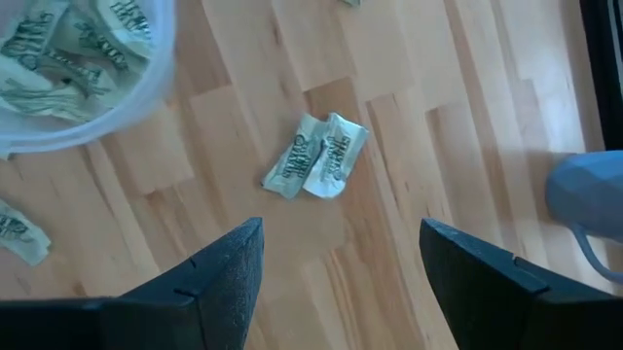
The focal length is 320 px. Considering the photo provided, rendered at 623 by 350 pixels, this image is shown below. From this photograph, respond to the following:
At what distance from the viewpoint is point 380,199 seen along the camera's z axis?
0.248 m

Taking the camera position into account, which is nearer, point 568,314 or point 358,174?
point 568,314

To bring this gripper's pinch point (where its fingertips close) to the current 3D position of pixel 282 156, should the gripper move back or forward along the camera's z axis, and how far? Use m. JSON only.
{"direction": "forward", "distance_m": 0.113}

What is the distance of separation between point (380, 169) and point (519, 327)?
0.187 meters

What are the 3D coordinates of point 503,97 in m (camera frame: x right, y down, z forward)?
(0.162, -0.068, 0.271)

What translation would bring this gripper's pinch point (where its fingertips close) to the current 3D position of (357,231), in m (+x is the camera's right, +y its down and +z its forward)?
(0.022, 0.025, 0.136)

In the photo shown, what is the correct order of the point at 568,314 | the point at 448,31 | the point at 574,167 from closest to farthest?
the point at 568,314, the point at 448,31, the point at 574,167

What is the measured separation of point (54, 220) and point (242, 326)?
0.175 metres

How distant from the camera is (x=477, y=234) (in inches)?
10.88

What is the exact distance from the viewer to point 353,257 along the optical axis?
24.6 cm

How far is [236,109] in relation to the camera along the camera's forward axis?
0.213m

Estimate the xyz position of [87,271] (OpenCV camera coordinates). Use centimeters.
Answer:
(-14.4, 6.0, 19.6)

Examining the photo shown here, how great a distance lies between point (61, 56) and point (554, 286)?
24.6 centimetres

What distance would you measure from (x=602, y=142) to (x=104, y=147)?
0.427m

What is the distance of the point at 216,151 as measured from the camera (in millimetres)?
211

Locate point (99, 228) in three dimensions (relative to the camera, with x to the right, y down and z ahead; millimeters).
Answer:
(-136, 33, 196)

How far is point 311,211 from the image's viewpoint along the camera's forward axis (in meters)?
0.233

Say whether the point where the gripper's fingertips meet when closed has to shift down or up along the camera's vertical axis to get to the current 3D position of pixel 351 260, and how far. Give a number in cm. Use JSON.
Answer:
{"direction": "down", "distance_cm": 4.7}

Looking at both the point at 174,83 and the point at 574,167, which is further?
the point at 574,167

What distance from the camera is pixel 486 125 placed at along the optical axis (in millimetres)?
268

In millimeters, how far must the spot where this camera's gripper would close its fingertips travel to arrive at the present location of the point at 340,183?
124

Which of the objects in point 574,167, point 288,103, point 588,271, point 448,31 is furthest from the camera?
point 588,271

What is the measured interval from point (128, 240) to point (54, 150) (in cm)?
6.9

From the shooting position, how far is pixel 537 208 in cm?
29.2

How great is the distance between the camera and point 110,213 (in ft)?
0.647

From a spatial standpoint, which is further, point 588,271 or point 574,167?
point 588,271

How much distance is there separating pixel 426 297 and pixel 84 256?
25.6 centimetres
